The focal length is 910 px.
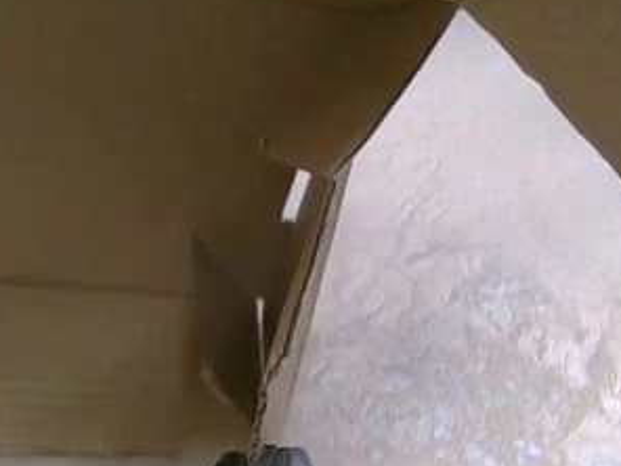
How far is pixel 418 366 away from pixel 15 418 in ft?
0.36

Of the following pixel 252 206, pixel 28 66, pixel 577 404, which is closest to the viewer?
pixel 28 66

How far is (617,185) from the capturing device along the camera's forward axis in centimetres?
34.4

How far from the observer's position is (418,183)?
1.040 ft

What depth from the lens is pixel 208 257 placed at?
0.21 metres

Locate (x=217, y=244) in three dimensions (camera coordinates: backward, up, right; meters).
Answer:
(-0.208, -0.003, -0.021)

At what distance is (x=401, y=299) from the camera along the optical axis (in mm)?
272

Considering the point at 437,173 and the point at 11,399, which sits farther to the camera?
the point at 437,173

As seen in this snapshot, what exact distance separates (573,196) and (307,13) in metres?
0.20

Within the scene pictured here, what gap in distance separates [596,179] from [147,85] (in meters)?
0.22

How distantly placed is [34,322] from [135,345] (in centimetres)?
2.4

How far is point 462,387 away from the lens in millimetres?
250

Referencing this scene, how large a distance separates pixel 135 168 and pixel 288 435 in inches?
3.09

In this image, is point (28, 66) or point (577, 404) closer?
point (28, 66)

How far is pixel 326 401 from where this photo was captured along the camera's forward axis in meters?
0.24

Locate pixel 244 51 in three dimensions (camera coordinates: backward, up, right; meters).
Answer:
(-0.171, 0.033, -0.012)

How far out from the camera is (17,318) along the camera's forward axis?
21.0 cm

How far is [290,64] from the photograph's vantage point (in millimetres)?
173

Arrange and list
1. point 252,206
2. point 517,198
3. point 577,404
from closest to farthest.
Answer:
point 252,206, point 577,404, point 517,198

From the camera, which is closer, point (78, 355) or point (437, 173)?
point (78, 355)

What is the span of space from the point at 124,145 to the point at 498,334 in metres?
0.13

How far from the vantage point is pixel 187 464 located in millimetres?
212

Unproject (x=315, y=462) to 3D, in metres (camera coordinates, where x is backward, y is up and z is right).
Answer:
(-0.221, -0.057, 0.001)
